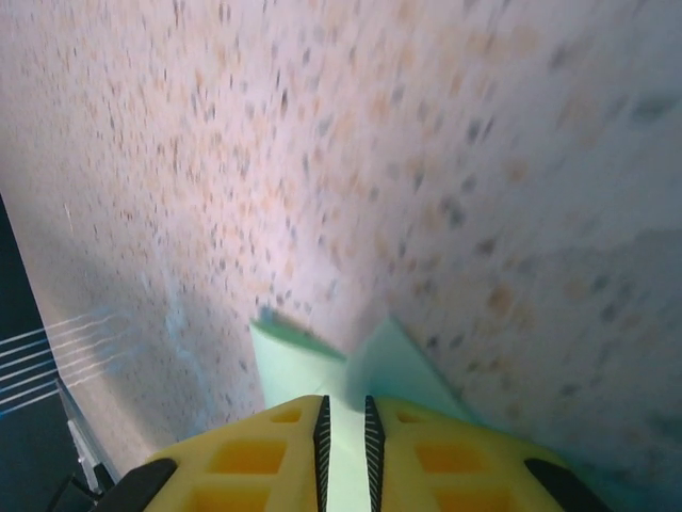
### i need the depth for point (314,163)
8.6 cm

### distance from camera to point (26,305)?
60.9 cm

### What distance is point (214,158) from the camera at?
11.5 cm

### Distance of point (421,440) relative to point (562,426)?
2.2 cm

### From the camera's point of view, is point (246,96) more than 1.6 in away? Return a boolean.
True

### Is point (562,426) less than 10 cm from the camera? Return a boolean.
True

